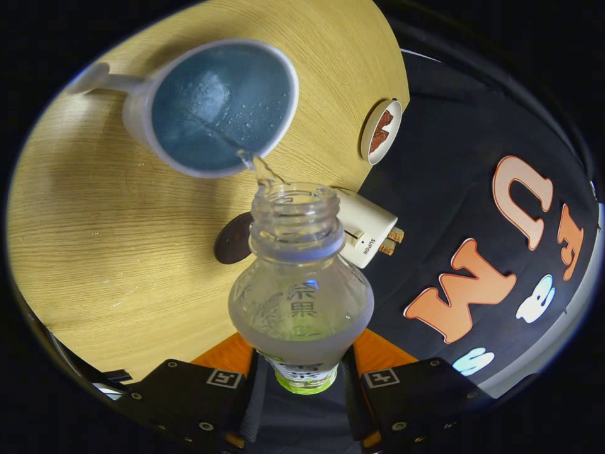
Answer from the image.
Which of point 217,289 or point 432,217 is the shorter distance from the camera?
point 217,289

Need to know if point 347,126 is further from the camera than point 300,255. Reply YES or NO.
YES

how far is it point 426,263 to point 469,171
0.365 meters

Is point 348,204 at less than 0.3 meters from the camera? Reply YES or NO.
NO

